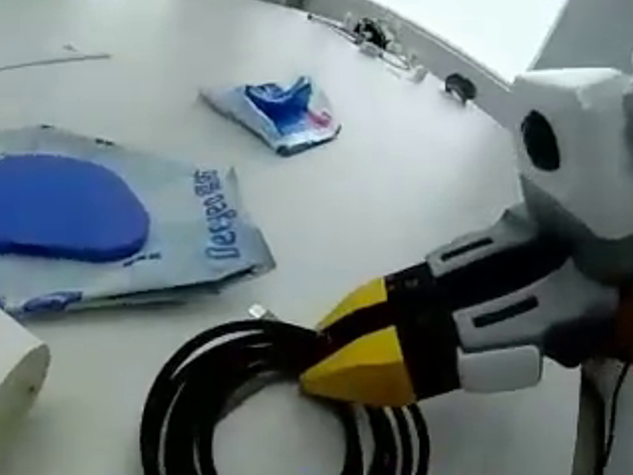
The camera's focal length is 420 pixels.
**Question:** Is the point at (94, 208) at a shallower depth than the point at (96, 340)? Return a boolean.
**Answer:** false

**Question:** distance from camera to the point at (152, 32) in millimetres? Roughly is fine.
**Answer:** 504 mm

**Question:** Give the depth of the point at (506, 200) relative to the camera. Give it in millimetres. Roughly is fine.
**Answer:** 627 mm

